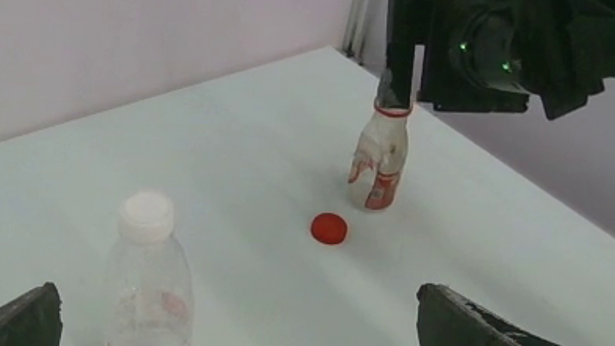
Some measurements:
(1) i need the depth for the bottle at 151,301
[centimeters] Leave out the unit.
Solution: 39.9
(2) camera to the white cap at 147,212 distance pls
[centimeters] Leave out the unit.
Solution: 36.6
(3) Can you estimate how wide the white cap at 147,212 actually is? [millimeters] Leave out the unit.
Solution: 33
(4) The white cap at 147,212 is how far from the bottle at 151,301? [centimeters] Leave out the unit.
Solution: 6.7
